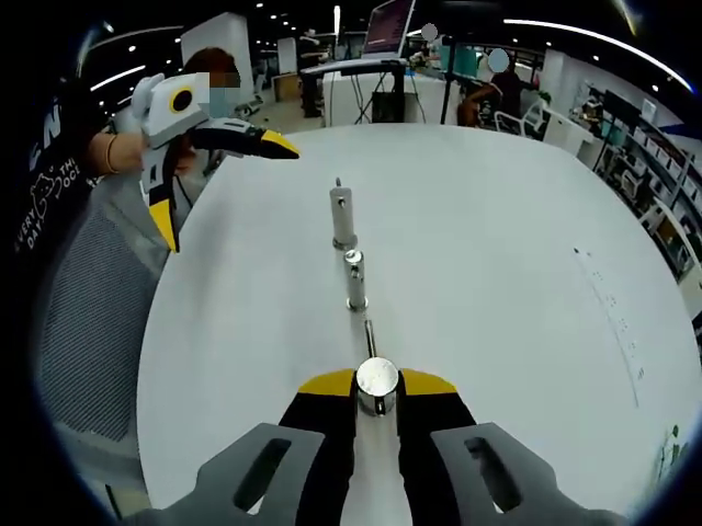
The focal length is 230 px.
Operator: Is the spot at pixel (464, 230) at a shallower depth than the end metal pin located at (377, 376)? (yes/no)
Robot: no
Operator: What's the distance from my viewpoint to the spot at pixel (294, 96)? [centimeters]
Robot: 361.1 cm
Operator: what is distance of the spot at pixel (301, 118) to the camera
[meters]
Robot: 2.924 m
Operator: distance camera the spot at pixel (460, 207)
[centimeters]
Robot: 28.7 cm
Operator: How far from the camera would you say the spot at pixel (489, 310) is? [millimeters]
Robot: 192 mm
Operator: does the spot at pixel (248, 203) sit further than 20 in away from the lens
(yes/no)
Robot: no
